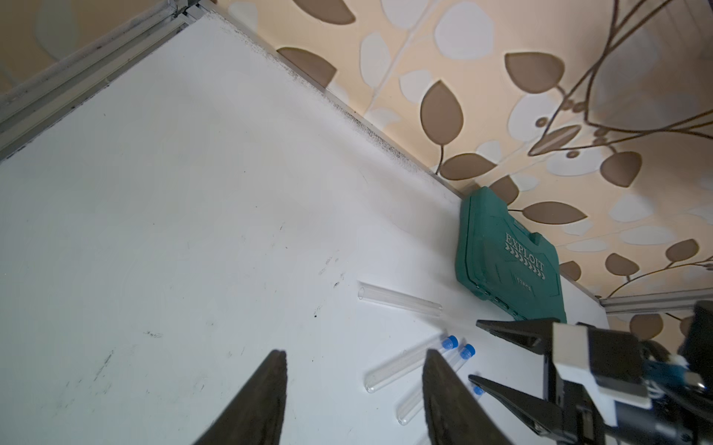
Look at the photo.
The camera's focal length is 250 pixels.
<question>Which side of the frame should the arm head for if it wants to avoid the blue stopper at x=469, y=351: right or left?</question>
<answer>Left.</answer>
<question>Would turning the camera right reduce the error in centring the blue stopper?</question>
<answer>Yes.</answer>
